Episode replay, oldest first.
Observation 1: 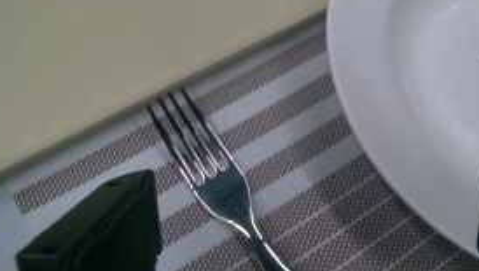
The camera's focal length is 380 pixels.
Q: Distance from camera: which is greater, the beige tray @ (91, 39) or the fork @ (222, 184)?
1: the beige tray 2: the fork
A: 1: the beige tray
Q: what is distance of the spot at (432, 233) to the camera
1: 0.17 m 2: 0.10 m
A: 1: 0.17 m
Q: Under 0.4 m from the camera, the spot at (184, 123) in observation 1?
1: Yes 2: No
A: 1: Yes
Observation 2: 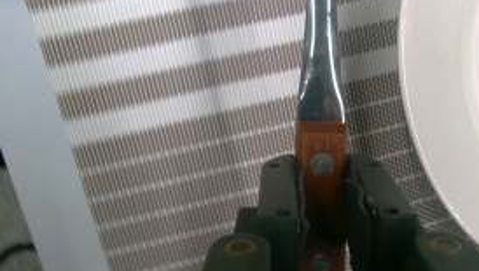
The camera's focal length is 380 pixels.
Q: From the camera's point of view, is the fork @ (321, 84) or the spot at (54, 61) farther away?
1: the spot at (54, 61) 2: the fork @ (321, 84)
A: 1: the spot at (54, 61)
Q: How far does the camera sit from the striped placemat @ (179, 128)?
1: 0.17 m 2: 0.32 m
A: 1: 0.17 m
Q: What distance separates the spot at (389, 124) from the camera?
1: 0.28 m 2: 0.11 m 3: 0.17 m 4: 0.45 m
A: 3: 0.17 m
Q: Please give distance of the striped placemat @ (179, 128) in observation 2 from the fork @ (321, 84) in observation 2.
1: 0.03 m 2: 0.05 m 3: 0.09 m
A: 3: 0.09 m
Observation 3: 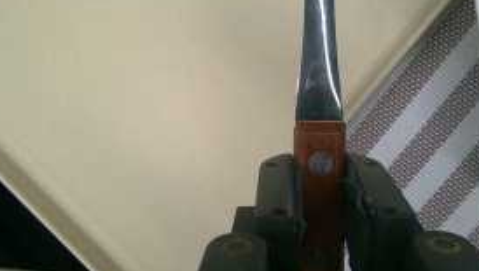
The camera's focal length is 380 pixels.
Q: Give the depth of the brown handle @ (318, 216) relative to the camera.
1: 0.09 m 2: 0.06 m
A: 1: 0.09 m
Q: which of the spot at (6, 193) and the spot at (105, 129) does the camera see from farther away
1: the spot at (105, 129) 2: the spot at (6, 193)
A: 2: the spot at (6, 193)
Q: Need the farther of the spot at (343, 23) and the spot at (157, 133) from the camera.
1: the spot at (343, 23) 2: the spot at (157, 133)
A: 2: the spot at (157, 133)
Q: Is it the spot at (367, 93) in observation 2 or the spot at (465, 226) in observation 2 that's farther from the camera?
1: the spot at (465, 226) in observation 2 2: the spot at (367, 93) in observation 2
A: 2: the spot at (367, 93) in observation 2
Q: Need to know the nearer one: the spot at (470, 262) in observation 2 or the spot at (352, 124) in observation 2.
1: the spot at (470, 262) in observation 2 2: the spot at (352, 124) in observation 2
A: 1: the spot at (470, 262) in observation 2
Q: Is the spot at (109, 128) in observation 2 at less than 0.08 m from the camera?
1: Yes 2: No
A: 2: No
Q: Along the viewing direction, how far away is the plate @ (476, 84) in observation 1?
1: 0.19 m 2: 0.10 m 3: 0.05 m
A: 1: 0.19 m
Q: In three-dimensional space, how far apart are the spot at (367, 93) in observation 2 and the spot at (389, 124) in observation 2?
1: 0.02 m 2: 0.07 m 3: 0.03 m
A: 1: 0.02 m
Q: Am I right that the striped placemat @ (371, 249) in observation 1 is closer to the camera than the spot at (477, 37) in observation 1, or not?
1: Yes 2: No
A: 1: Yes
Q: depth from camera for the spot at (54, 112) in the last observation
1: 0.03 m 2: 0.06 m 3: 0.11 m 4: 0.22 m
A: 4: 0.22 m
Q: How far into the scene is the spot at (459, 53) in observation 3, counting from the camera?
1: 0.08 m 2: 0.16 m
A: 2: 0.16 m
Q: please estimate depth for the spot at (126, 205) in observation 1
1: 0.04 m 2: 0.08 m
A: 2: 0.08 m
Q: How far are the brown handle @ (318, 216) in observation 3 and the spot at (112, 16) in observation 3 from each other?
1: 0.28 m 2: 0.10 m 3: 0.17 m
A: 3: 0.17 m
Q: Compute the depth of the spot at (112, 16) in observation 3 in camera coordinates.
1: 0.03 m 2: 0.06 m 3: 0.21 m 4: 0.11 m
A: 3: 0.21 m
